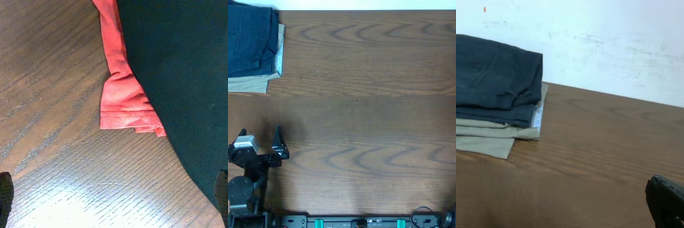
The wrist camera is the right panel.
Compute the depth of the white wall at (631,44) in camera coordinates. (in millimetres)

Approx. 556 millimeters

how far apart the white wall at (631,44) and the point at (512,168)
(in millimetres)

Approx. 442 millimeters

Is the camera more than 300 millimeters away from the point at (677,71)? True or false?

True

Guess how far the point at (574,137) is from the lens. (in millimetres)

Approx. 412 millimeters

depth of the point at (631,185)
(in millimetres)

Approx. 339 millimeters

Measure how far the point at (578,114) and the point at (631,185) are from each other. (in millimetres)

Approx. 206 millimeters

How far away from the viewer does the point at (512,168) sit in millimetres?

Approx. 306 millimeters

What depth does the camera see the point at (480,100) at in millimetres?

Approx. 336 millimeters

